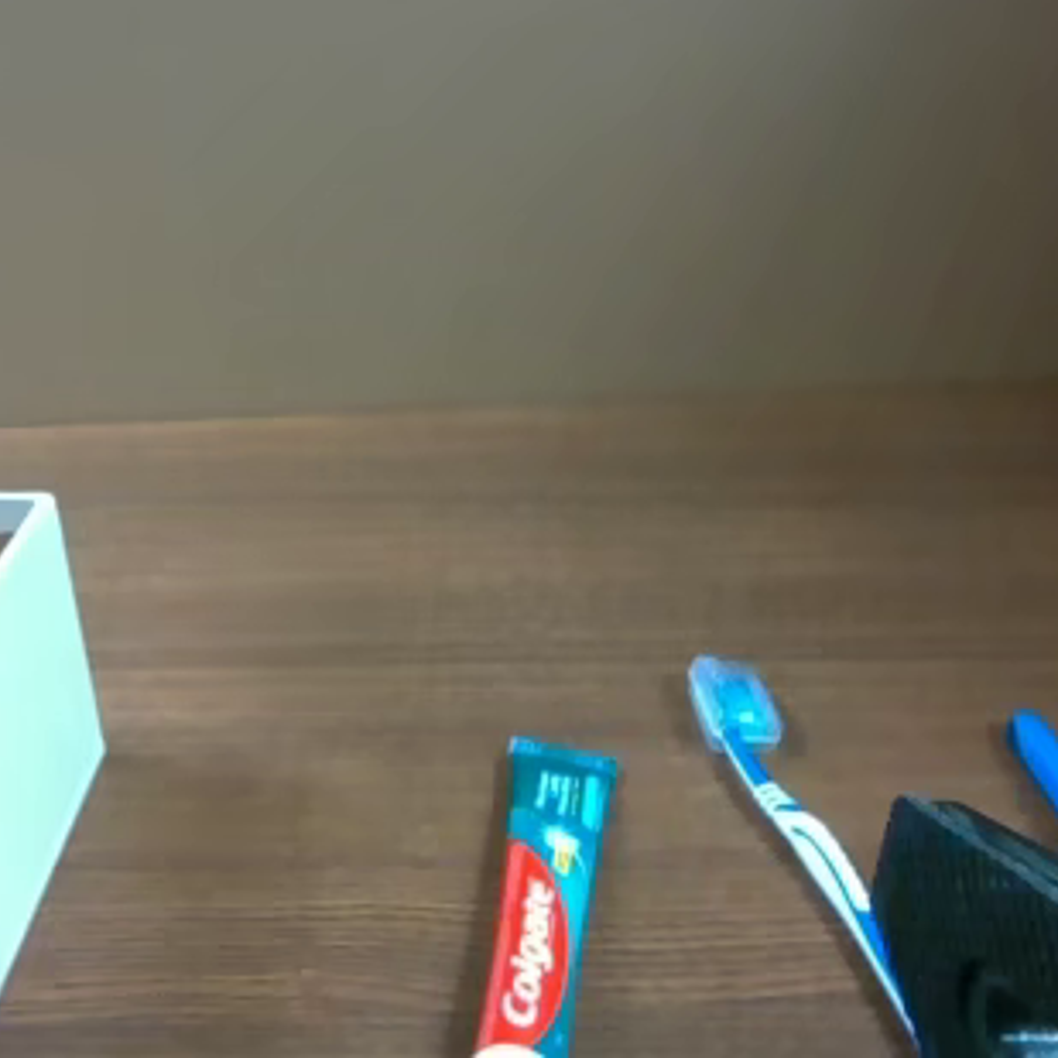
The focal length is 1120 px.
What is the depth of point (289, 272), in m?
0.597
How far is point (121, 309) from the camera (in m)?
0.604
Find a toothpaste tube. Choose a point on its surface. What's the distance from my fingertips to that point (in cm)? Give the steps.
Where the fingertips would meet: at (370, 845), depth ≈ 9.5 cm
Toothpaste tube: at (563, 778), depth ≈ 34.8 cm
Ahead = object depth - fingertip depth = 34.8 - 9.5 = 25.3 cm
Right of the fingertips ≈ 6.0 cm
Down from the fingertips ≈ 7.2 cm
Distance = √(ahead² + right² + down²) = √(25.3² + 6.0² + 7.2²) = 27.0 cm
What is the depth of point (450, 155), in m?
0.571
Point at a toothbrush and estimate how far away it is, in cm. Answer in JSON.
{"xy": [737, 713], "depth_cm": 37.3}
